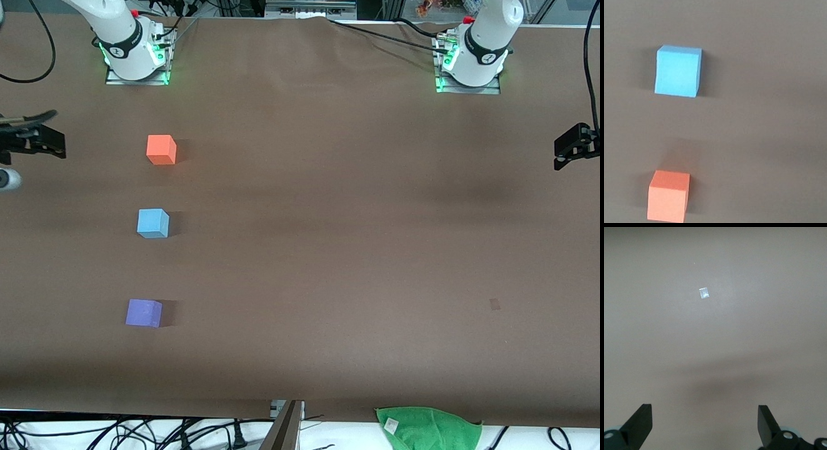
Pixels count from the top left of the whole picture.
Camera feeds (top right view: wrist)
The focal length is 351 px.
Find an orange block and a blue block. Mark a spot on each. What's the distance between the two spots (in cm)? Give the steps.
Orange block: at (670, 197), depth ~ 56.8 cm
Blue block: at (678, 70), depth ~ 49.3 cm
Offset in the image plane ~ 19.6 cm
Depth offset = 56.8 - 49.3 = 7.5 cm
Total distance = sqrt(offset in the image plane**2 + depth offset**2) = sqrt(19.6**2 + 7.5**2) = 21.0 cm
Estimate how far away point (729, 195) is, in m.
0.633
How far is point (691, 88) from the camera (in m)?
0.502
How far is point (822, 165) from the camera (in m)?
0.611
